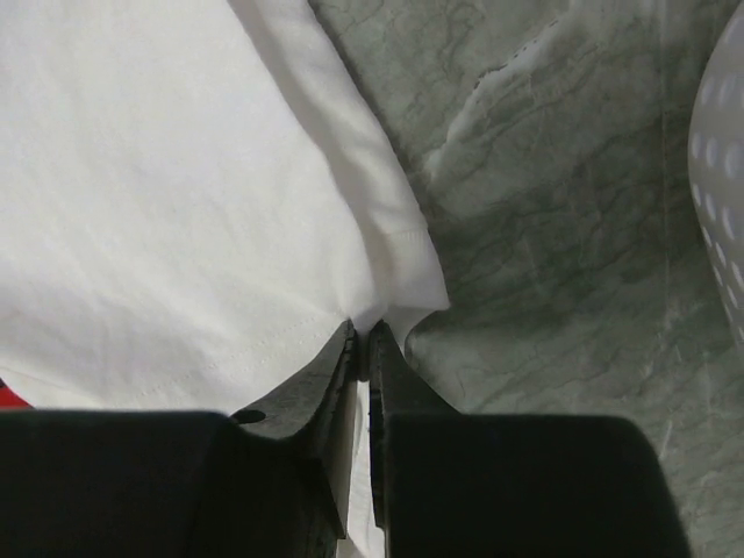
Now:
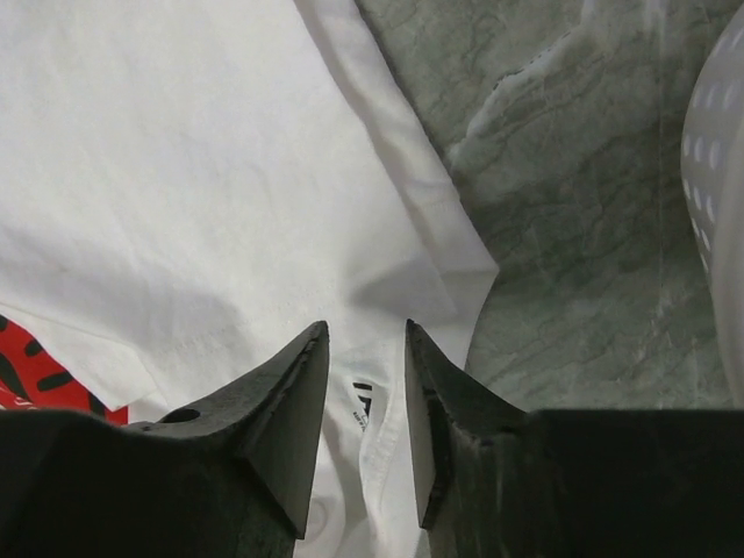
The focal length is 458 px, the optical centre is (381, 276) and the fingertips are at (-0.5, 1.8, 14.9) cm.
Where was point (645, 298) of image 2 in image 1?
[651, 310]
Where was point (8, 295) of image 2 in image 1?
out of view
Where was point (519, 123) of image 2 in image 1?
[504, 125]
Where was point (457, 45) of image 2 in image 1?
[431, 40]
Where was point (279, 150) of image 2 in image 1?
[237, 183]
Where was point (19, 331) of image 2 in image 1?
out of view
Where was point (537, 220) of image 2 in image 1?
[529, 230]
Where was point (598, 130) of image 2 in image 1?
[593, 129]
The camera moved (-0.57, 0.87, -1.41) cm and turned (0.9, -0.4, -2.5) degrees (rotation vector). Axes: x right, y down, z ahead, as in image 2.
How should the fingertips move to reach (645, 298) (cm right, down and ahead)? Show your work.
Match in image 1: (651, 310)
Lens distortion: small
Without the rotation = (651, 310) rotated by (-0.9, 0.4, 2.5) degrees = (654, 329)
Disparity in y = 329 - 298 = 31 px
Pixels from centre = 329 - 276 = 53 px
Depth = (focal length · move down - pixels from centre · move ahead) / disparity = (458 · 0.87 - 53 · (-1.41)) / 31 = (398.46 - (-74.73)) / 31 = 473.19 / 31 = 15.3 cm
Right of the camera = (x - centre x) · depth / focal length = (645 - 381) · 15.3 / 458 = 8.8 cm
Down from the camera = (y - centre y) · depth / focal length = (298 - 276) · 15.3 / 458 = 0.7 cm
Offset = (right, down, depth) - fingertips = (8.8, 0.7, 15.3) - (-0.5, 1.8, 14.9) = (9.3, -1.1, 0.4) cm
Between the fingers? no
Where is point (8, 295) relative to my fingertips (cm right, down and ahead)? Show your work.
Match in image 1: out of view, so can't triangulate
Depth by eye ≈ 20.1 cm
Right of the camera ≈ -16.6 cm
Down from the camera ≈ 0.9 cm
Offset = (right, down, depth) - fingertips = (-16.6, 0.9, 20.1) - (-0.5, 1.8, 14.9) = (-16.1, -0.9, 5.2) cm
Between the fingers? no
